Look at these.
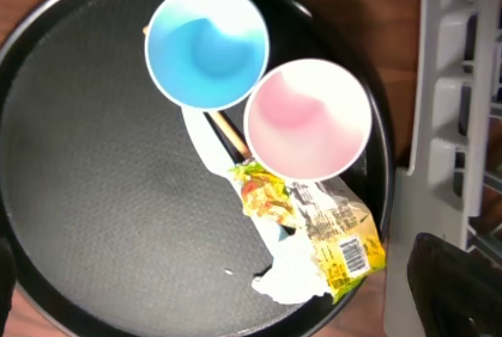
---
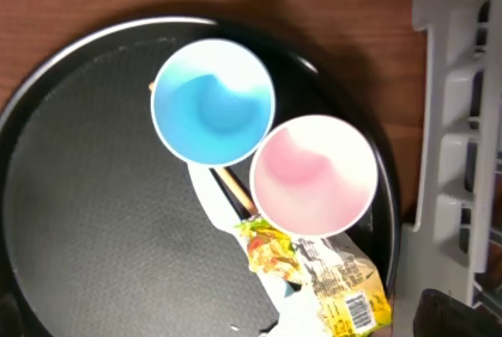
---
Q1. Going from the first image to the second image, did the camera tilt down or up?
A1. Up

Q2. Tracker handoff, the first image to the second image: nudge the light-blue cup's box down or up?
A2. Down

